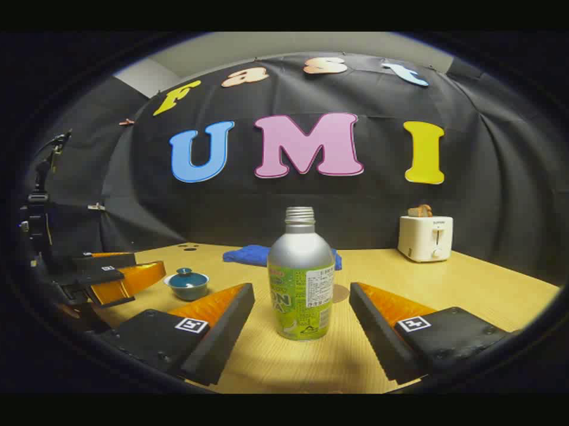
<question>Which one is deeper in the image, the spot at (406, 225) or the spot at (150, 162)?</question>
<answer>spot at (150, 162)</answer>
<question>I'm trying to figure out how much farther back the spot at (348, 219) is than the spot at (172, 298). Any idea, in cm?</question>
<answer>37.6</answer>
<question>The spot at (310, 329) vs the spot at (427, 260): is the first one farther from the camera?</question>
<answer>nope</answer>
<question>Guess how far the spot at (328, 115) is from the lens. Use cm.</question>
<answer>58.4</answer>
<question>Give me the direct distance from the spot at (310, 329) to the spot at (427, 260). Use cm.</question>
<answer>46.5</answer>
<question>Quick check: how far is the spot at (328, 115) from the spot at (172, 298), in cm?</question>
<answer>74.7</answer>
